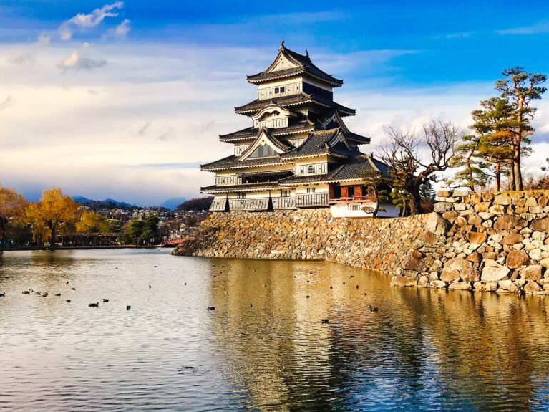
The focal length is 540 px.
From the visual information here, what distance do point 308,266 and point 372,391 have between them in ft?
97.9

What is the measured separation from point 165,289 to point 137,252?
157ft

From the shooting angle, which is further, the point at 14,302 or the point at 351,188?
the point at 351,188

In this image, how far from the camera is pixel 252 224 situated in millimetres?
53611

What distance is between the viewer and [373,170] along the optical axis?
4231cm

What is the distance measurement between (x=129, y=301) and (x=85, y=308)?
2.36 metres

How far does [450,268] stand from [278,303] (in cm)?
813

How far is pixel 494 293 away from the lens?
21698 millimetres

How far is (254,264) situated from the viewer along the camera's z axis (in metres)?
43.0

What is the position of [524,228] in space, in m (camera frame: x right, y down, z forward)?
(10.22, 0.91, 21.88)

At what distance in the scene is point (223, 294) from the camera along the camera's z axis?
79.2ft

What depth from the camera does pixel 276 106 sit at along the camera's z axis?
56674 millimetres

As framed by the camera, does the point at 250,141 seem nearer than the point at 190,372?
No

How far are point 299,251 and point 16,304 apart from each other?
2879cm

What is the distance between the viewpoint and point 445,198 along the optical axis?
80.5 feet

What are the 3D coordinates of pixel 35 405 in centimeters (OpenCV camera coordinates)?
(-396, 331, 939)

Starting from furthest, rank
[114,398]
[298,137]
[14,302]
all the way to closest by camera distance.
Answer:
[298,137] → [14,302] → [114,398]

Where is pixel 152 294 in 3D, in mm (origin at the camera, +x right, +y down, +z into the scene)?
(-5402, 3937, 24684)

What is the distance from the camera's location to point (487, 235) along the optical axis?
22905mm

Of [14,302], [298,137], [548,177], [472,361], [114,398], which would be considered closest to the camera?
[114,398]

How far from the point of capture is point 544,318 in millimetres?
16118

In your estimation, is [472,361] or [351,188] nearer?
[472,361]

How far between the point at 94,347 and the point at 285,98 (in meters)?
46.2
